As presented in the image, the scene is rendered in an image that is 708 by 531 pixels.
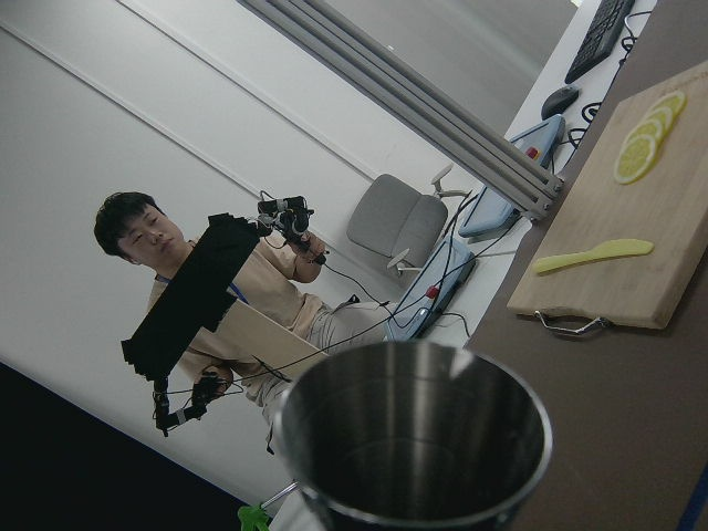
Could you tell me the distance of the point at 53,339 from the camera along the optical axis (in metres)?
2.309

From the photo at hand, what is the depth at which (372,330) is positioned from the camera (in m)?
1.564

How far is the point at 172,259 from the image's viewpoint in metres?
1.614

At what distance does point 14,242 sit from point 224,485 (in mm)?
1466

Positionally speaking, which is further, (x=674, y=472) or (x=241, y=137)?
(x=241, y=137)

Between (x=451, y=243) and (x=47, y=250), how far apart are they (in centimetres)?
195.8

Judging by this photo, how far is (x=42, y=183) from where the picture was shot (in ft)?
7.705

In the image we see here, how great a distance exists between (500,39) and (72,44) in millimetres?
2071

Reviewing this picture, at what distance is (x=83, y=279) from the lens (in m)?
2.361

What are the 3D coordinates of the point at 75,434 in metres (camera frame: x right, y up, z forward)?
(-1.204, -0.717, 2.216)

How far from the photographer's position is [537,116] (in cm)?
136.2

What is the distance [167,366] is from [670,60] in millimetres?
1129

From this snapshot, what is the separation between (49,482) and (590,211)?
2.405 meters

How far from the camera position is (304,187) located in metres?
2.650

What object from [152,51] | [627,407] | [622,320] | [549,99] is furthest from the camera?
[152,51]

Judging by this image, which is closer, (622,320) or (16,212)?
(622,320)

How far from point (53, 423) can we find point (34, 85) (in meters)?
1.530

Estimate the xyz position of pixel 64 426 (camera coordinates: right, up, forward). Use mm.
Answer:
(-1248, -682, 2210)

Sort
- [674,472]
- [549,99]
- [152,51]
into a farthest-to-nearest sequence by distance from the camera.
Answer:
[152,51] > [549,99] > [674,472]

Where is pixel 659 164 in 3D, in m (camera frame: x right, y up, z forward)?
(0.319, 0.109, 0.536)

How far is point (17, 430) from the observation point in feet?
7.062

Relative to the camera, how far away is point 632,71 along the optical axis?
76.3 cm

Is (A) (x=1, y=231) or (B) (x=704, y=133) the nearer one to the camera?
(B) (x=704, y=133)
